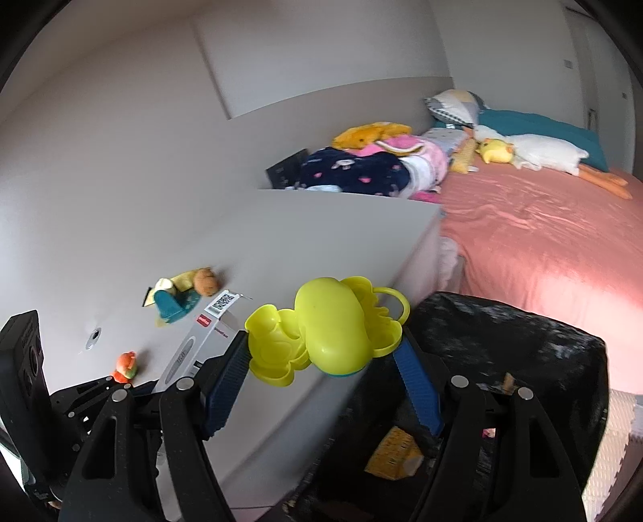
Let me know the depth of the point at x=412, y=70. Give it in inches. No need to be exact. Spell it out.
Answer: forty-three inches
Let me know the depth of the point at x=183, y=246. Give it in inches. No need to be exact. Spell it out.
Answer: twenty inches
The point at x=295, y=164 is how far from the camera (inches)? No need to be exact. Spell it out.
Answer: twenty-eight inches
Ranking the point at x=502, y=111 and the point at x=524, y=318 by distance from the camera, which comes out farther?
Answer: the point at x=502, y=111
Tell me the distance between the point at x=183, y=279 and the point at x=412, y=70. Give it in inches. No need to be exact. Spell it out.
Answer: sixty-six inches
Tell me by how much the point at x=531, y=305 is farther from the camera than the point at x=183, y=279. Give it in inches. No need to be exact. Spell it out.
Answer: eight inches
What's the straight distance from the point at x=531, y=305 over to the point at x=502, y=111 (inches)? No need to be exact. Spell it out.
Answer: fifty-nine inches
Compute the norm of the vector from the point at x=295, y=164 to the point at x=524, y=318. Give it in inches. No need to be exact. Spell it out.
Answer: twenty-eight inches
